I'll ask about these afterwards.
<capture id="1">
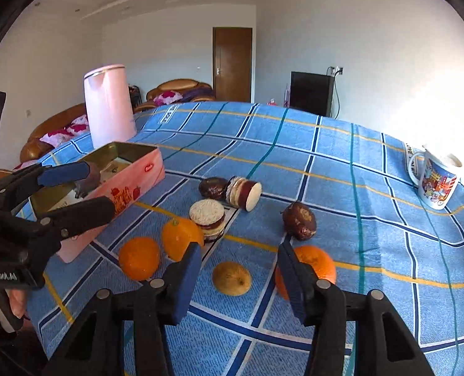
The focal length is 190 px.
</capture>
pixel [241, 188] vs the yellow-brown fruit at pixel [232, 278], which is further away Pixel [241, 188].
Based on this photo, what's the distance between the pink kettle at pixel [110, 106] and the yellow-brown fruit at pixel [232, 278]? 48.0 cm.
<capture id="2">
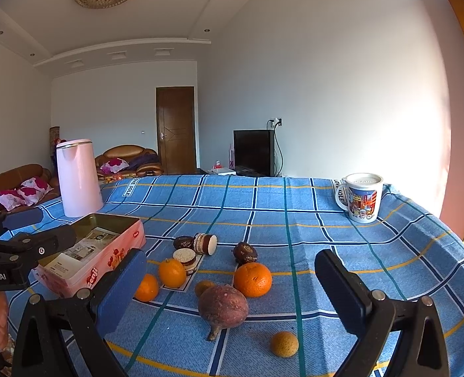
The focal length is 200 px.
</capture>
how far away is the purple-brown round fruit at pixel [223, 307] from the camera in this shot 16.3 cm.
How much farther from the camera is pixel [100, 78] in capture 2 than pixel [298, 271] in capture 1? 316.8 cm.
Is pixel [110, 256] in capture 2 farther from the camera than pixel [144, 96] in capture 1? No.
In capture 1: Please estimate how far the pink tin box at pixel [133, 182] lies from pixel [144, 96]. 438.0 cm.
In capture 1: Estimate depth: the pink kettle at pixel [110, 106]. 37.5 cm.
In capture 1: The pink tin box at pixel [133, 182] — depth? 22.2 cm.
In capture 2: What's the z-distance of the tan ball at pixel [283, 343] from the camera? 13.6 cm.
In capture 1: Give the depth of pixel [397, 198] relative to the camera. 22.2 cm.
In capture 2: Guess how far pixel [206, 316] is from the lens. 16.4 cm.
